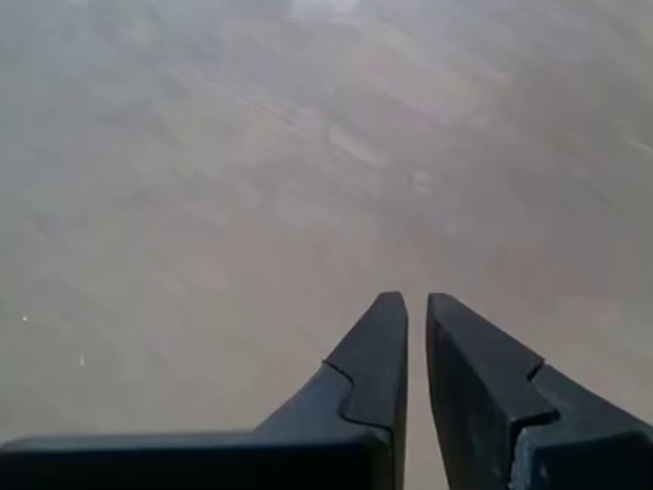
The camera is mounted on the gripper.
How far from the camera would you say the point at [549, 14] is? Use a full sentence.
The z-distance from the camera to the point at [549, 14] is 13.1 cm.
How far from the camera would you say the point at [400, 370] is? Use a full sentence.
The z-distance from the camera to the point at [400, 370] is 7.3 cm.
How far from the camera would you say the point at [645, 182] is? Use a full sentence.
The z-distance from the camera to the point at [645, 182] is 13.1 cm.
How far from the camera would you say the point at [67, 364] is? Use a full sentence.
The z-distance from the camera to the point at [67, 364] is 21.8 cm.
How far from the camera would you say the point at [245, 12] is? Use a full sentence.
The z-distance from the camera to the point at [245, 12] is 16.0 cm.
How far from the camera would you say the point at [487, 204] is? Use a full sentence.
The z-distance from the camera to the point at [487, 204] is 14.7 cm.
